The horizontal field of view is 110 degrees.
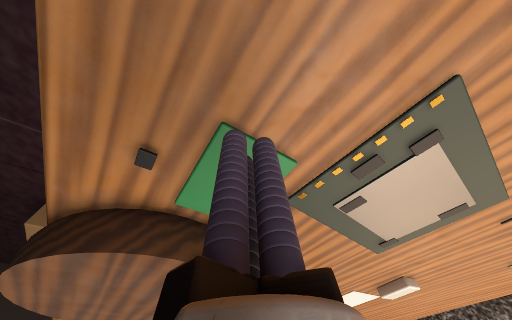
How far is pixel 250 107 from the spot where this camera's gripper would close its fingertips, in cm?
5.3

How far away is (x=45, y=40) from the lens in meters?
0.135

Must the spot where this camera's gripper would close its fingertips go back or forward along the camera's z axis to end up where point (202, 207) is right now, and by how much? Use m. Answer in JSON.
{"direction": "forward", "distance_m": 0.109}

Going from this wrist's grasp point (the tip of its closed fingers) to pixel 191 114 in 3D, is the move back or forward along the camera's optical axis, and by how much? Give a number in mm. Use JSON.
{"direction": "forward", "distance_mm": 36}

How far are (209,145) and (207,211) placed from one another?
111 millimetres

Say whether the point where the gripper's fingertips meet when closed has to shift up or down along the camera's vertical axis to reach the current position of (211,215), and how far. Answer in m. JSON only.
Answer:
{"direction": "down", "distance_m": 0.034}

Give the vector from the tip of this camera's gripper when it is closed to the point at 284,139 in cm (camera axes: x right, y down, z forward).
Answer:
(3.8, -1.2, 5.9)

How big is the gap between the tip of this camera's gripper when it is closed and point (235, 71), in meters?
0.067

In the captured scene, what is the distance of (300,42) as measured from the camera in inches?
5.70

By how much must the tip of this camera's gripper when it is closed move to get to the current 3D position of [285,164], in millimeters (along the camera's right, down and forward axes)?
(41, 16, 71)

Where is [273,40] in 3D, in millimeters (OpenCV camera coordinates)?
(14, -94, 143)

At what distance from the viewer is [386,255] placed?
1.301ft

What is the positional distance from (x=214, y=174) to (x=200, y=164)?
0.068 ft

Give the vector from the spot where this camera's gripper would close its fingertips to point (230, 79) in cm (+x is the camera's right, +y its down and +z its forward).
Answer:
(-1.5, -5.9, 1.8)

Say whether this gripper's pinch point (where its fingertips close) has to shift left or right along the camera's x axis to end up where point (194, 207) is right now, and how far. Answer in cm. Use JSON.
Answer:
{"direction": "left", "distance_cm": 7.7}

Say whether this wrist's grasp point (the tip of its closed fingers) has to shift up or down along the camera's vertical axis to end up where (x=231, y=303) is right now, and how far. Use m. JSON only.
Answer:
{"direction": "down", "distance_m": 0.039}

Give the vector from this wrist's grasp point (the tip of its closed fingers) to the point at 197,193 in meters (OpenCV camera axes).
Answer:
(-0.068, 0.054, 0.092)

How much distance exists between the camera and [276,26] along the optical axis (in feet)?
0.451

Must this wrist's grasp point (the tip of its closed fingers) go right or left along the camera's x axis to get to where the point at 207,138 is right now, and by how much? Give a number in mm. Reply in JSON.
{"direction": "left", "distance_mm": 45}

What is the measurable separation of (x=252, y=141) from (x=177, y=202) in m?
0.135
